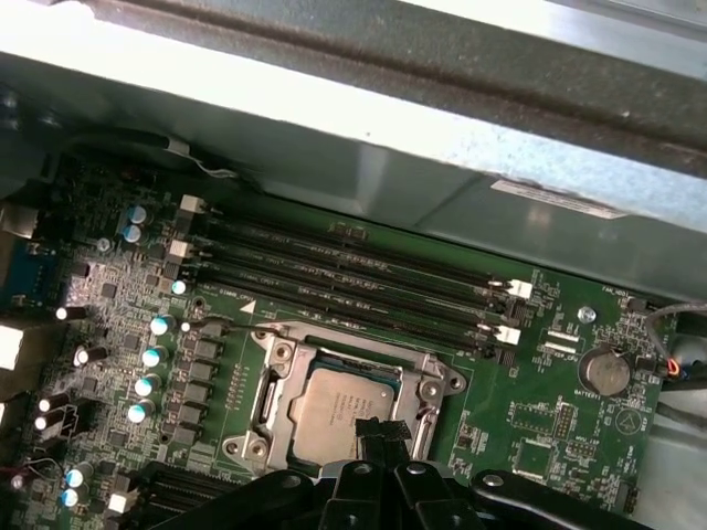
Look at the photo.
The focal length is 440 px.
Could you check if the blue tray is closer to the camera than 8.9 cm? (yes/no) I can't answer that: there isn't a blue tray in the photo.
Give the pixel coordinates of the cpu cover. (285, 356)
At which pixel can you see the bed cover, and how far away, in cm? I don't see any bed cover in this image.
